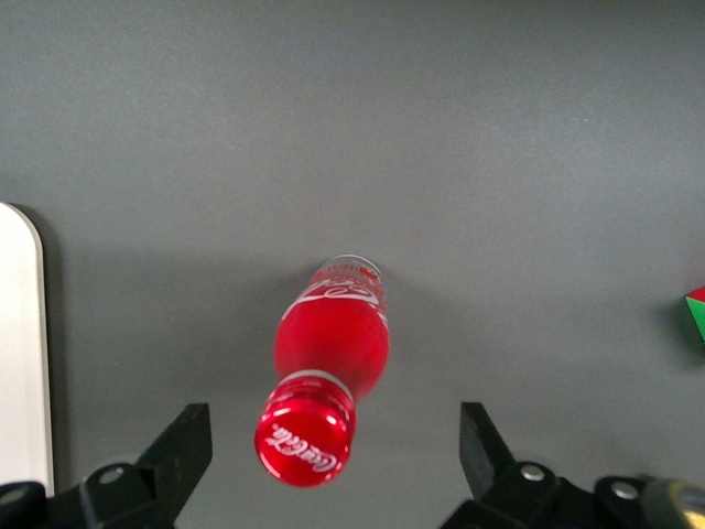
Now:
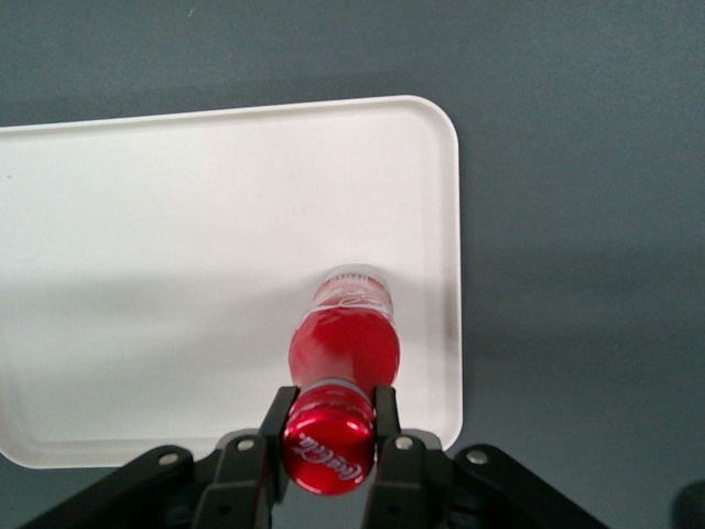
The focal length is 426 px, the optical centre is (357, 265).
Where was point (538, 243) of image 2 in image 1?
[127, 354]
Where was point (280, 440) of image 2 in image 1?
on the gripper
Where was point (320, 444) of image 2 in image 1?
moved
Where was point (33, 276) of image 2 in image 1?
out of view
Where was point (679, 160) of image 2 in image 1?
[257, 297]
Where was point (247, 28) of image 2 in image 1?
out of view
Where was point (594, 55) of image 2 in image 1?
[173, 189]
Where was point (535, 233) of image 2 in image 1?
[124, 344]
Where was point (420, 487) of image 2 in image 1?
on the gripper
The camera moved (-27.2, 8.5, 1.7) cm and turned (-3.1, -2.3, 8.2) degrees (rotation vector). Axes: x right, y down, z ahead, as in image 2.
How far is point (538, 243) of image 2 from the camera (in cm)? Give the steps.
In image 1: (127, 354)
Lens distortion: small
Without the rotation = (127, 354) rotated by (3.1, 2.3, -8.2) degrees = (164, 358)
Shift in x = 164 - 538 = -374 px
Pixels from centre = 164 - 357 = -193 px
Depth = (focal length × move right - pixels from centre × move ahead) / shift = (426 × (-27.2) - (-193) × 1.7) / (-374) = (-11587.2 - (-328.1)) / (-374) = -11259.1 / (-374) = 30.1 cm
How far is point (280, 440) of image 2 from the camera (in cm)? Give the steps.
In image 1: it moves with the camera, so can't triangulate
Depth ≈ 12.1 cm
